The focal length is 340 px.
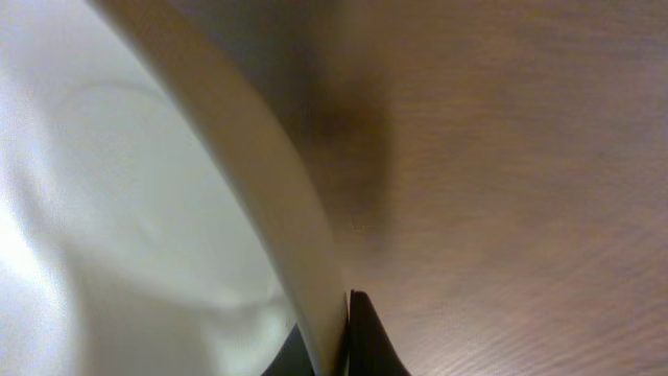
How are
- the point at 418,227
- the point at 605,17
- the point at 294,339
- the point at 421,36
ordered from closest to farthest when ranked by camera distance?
the point at 294,339 → the point at 605,17 → the point at 421,36 → the point at 418,227

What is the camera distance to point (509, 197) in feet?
0.388

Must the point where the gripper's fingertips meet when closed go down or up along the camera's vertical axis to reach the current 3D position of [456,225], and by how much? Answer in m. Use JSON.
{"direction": "up", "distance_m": 0.020}

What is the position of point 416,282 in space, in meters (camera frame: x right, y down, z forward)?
(0.039, 0.043, 0.152)

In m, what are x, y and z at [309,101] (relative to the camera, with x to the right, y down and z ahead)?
(-0.009, -0.037, 0.148)

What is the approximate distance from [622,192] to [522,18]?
6.0 centimetres

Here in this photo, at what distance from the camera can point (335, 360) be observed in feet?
0.211

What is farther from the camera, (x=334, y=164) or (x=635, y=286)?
(x=334, y=164)

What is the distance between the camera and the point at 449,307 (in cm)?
14.7

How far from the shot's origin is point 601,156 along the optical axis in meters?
0.100

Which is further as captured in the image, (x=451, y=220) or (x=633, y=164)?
(x=451, y=220)

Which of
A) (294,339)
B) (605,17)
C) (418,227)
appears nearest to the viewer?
(294,339)

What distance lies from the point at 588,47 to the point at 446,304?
0.353 ft

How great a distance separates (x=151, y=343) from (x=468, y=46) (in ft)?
0.562

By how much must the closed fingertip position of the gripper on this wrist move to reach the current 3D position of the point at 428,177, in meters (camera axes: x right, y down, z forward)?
(0.038, -0.039, 0.036)

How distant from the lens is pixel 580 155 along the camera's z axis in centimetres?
10.3

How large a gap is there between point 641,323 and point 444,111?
0.095 metres

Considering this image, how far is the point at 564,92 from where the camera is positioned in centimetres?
9.9

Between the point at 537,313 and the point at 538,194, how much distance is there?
0.049m

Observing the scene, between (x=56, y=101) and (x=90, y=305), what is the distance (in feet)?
0.293

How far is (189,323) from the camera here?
0.143m

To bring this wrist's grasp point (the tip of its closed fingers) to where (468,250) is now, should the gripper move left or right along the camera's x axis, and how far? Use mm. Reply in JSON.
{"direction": "right", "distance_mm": 54}

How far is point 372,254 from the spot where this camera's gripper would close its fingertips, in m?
0.068

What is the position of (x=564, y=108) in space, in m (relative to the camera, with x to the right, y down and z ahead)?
(0.070, -0.024, 0.101)

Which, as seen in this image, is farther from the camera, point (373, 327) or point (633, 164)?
point (633, 164)

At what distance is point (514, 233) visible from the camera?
122 mm

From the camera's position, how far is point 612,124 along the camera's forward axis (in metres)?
0.096
